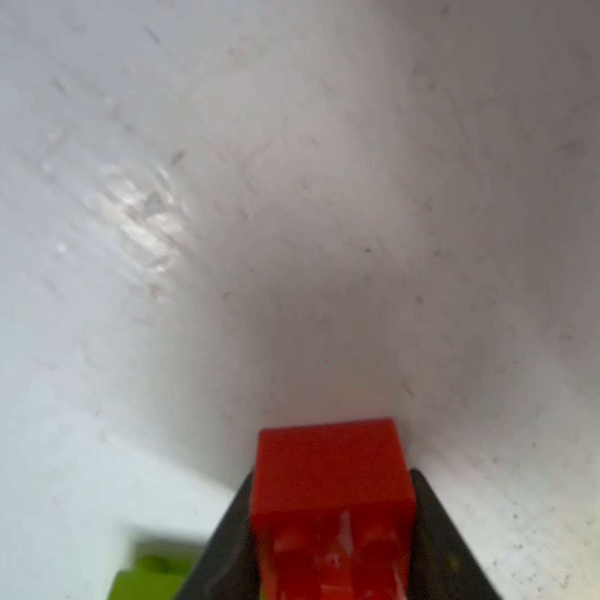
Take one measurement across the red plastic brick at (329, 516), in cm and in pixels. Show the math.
Actual span ≈ 3.2 cm
Opposite edges: (250, 516), (413, 516)
Span in pixels = 413 - 250 = 163 px
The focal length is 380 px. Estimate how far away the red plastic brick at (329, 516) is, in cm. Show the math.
Distance = focal length · actual span / span in pixels = 380 · 3.2 / 163 = 7.5 cm
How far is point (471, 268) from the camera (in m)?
0.074
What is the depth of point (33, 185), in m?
0.060
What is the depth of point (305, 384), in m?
0.082
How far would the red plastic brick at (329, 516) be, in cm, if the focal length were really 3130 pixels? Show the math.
Distance = focal length · actual span / span in pixels = 3130 · 3.2 / 163 = 61.4 cm
